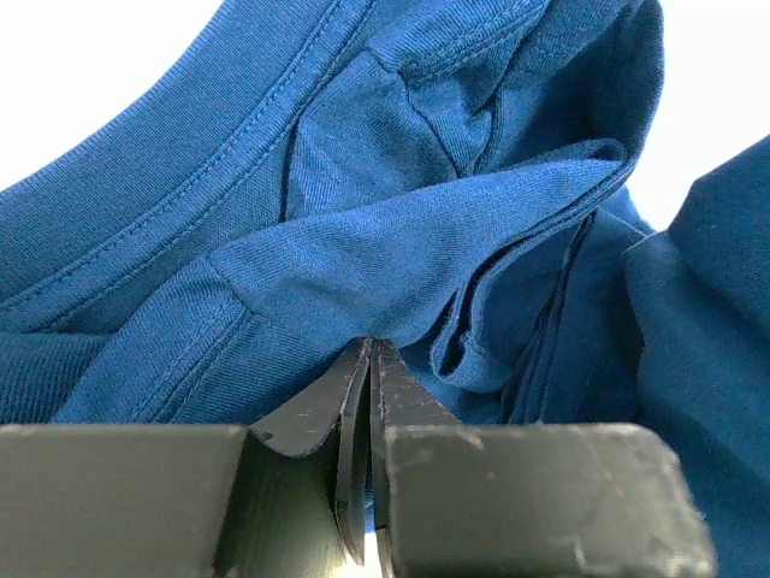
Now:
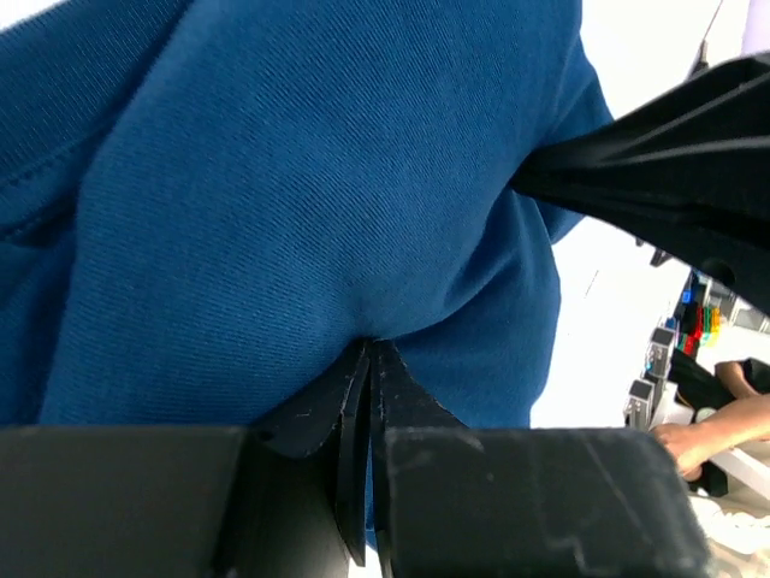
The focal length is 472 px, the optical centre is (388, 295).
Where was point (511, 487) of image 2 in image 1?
on the gripper
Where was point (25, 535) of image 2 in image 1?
on the gripper
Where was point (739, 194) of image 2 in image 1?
out of view
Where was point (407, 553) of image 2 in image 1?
on the gripper
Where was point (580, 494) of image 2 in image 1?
on the gripper
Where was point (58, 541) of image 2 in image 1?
on the gripper
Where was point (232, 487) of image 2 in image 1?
on the gripper
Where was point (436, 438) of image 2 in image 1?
on the gripper
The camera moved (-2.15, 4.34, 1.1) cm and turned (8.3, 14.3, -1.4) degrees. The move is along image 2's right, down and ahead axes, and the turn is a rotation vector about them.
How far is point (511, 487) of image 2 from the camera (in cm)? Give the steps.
Match in image 1: it moves with the camera, so can't triangulate
Depth ≈ 3.1 cm
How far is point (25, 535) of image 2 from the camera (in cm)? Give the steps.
Match in image 1: it moves with the camera, so can't triangulate
Depth ≈ 3.0 cm
